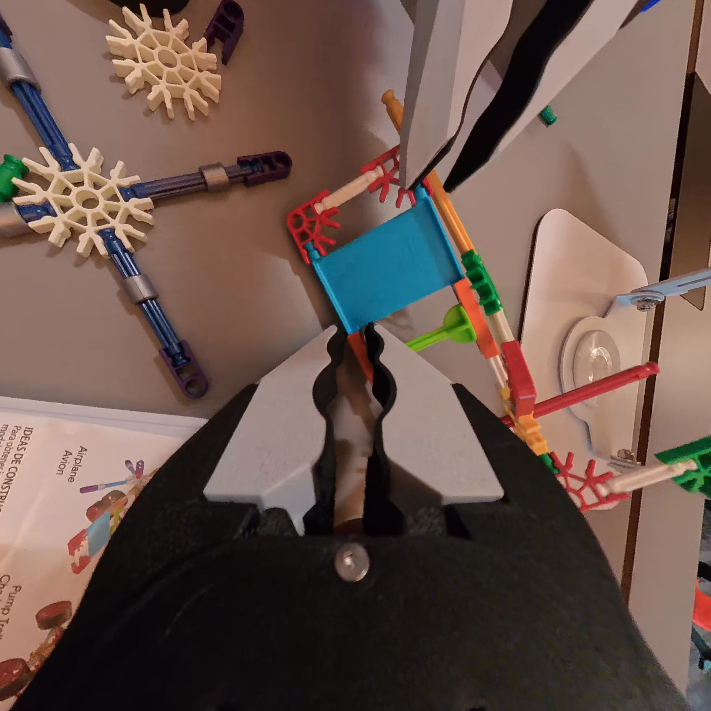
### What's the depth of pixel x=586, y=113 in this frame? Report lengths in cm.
24.7 cm

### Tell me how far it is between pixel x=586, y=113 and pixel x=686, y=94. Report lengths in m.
0.223 m

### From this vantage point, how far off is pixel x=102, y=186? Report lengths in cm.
11.3 cm

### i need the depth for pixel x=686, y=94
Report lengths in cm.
33.6 cm

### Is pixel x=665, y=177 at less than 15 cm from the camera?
No

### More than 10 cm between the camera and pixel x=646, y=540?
Yes

